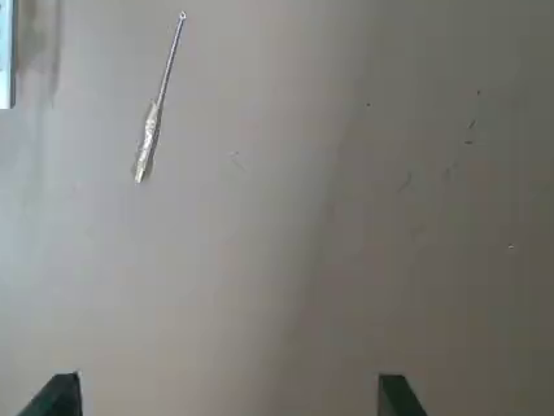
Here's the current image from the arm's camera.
Query: How distant is the point at (421, 96) from the point at (300, 193)?
a. 0.08 meters
b. 0.17 meters
Result: b
Query: Give an estimate of the distance between the point at (540, 266) and the point at (366, 314).
a. 0.10 meters
b. 0.44 meters
c. 0.21 meters
Result: c
Query: The point at (366, 314) is how far from the camera?
a. 1.33 meters
b. 0.61 meters
Result: b
Query: In this image, is the point at (55, 136) over 0.3 meters away from the camera?
a. Yes
b. No
Result: a
Query: Can you tell if the point at (540, 266) is more than 1 meter away from the camera?
a. No
b. Yes
Result: a
Query: Can you tell how far the point at (363, 130) is from the camera?
a. 4.93 meters
b. 2.40 meters
c. 0.57 meters
d. 1.17 meters
Result: c
Query: Depth to the point at (300, 193), please.
a. 0.28 meters
b. 0.58 meters
c. 1.23 meters
Result: b
